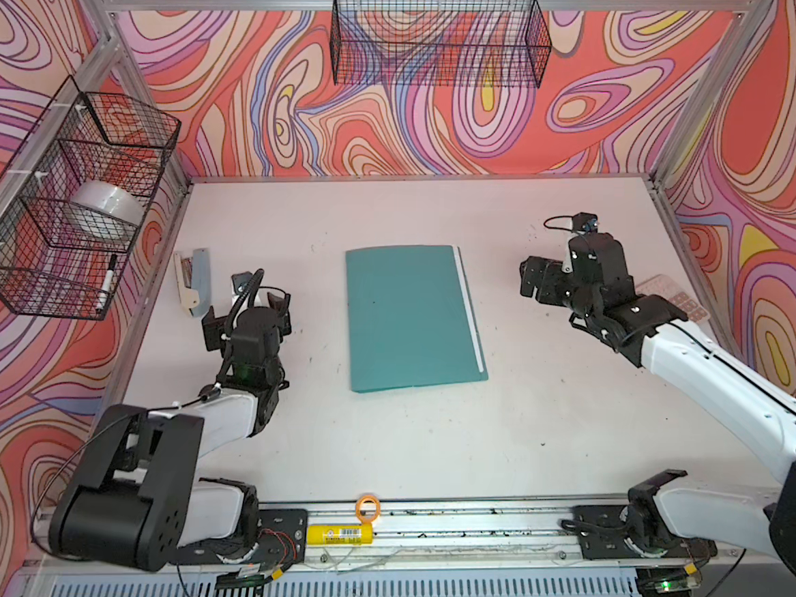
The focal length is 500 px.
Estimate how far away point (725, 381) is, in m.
0.500
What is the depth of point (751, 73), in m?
0.977
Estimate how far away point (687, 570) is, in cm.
71.7
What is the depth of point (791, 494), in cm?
42.3
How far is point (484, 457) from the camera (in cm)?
82.1
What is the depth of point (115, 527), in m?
0.414
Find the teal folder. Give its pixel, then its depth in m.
(414, 320), 0.979 m
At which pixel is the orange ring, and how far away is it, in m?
(364, 498), 0.774 m
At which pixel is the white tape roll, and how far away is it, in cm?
(118, 201), 77.2 cm
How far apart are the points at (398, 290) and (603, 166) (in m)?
0.647
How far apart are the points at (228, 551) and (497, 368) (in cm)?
51.8
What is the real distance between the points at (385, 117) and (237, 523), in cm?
83.3
